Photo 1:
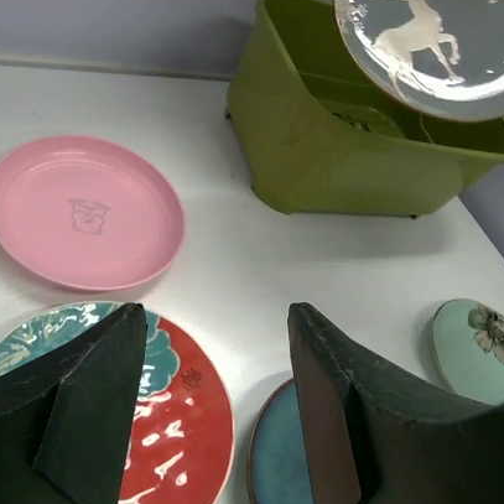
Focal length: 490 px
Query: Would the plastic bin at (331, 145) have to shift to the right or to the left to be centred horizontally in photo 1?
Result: left
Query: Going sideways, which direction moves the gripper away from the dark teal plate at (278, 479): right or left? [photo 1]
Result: left
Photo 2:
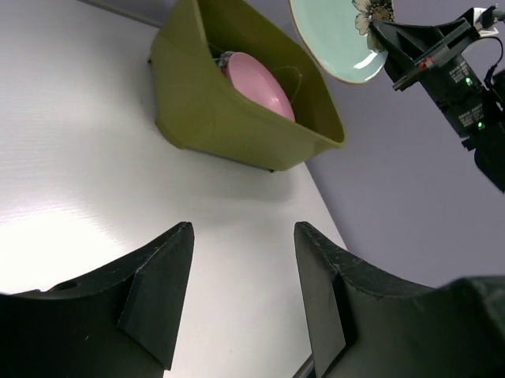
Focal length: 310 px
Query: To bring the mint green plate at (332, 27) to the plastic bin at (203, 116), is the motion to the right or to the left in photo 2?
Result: left
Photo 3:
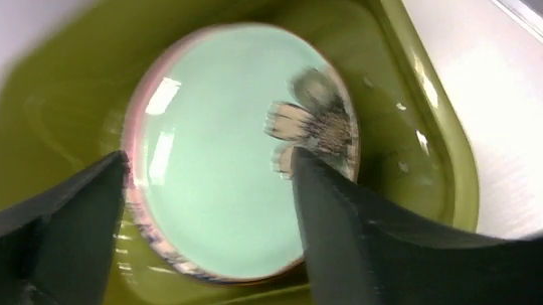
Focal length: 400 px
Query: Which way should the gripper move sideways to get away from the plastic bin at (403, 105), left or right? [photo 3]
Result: left
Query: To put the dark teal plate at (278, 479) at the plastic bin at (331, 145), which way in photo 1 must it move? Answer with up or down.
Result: up
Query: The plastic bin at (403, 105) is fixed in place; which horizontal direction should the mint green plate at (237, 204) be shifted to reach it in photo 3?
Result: right
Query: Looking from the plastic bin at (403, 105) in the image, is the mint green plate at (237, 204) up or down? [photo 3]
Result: down
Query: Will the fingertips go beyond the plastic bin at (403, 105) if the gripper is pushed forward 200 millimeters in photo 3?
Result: yes
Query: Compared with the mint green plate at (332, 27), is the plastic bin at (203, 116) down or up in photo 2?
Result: down
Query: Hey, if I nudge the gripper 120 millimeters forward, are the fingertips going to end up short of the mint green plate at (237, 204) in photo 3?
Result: no
